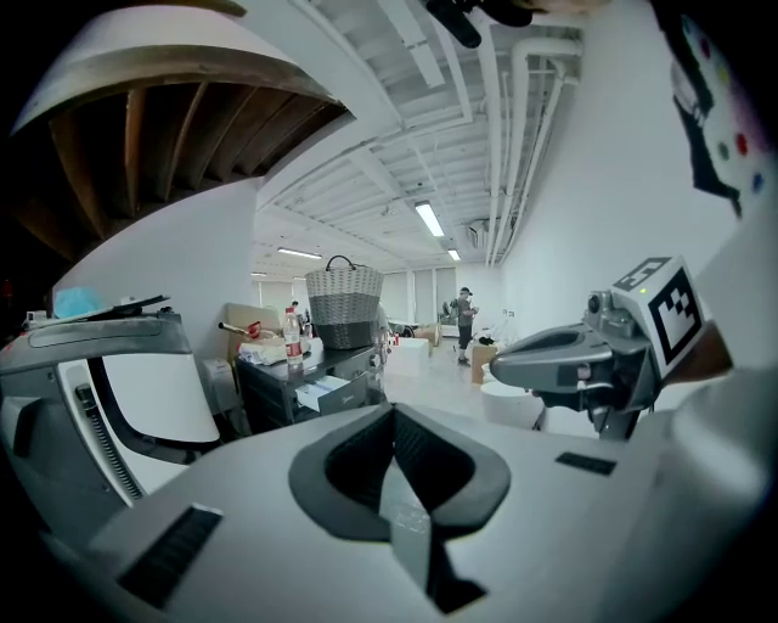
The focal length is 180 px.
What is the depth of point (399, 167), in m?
1.786
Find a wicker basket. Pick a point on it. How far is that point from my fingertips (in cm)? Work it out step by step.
Where the fingertips would meet: pixel (401, 396), depth ~ 11.0 cm
Wicker basket: pixel (344, 295), depth ~ 88.0 cm
Ahead = object depth - fingertip depth = 88.0 - 11.0 = 77.0 cm
Right of the fingertips ~ -22.4 cm
Down from the fingertips ~ -13.8 cm
Total distance = sqrt(ahead**2 + right**2 + down**2) = sqrt(77.0**2 + (-22.4)**2 + (-13.8)**2) = 81.4 cm
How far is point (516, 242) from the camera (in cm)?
282.3
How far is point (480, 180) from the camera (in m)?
1.869
